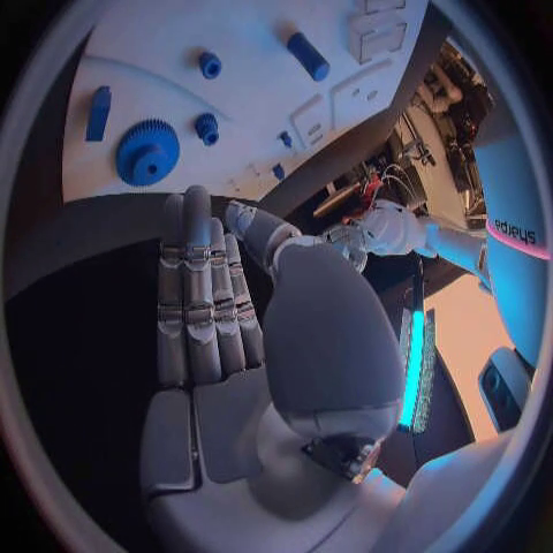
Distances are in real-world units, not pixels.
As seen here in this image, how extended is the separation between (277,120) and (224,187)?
0.423 ft

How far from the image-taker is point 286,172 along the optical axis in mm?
334

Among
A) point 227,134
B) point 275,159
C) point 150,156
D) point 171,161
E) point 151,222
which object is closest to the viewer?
point 150,156

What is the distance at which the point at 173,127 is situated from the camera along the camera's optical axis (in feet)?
0.338

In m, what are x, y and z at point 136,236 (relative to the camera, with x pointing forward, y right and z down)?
(0.204, -0.227, -0.054)

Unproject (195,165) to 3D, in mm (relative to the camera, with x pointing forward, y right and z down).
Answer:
(166, -96, -113)

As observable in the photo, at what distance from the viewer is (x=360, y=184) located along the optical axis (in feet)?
4.132

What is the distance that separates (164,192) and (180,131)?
0.296 ft

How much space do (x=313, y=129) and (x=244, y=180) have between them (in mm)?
145

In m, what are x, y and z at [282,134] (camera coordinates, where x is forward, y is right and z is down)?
(0.203, 0.018, -0.176)

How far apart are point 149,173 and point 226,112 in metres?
0.090

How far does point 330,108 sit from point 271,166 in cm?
13.9

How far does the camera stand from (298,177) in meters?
0.408

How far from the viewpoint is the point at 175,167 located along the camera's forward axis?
14.8 centimetres

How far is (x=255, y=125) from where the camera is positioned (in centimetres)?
16.0

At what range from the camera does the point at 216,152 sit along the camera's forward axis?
6.67 inches

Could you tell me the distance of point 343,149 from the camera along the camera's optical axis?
0.354 metres

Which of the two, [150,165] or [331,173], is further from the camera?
[331,173]

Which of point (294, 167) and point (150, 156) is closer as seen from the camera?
point (150, 156)

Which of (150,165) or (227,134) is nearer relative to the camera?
(150,165)

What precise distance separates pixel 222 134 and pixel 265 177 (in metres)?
0.171

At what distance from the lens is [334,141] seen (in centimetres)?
29.2

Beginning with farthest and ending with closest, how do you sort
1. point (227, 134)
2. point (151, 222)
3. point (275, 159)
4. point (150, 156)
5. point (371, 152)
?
1. point (371, 152)
2. point (275, 159)
3. point (151, 222)
4. point (227, 134)
5. point (150, 156)
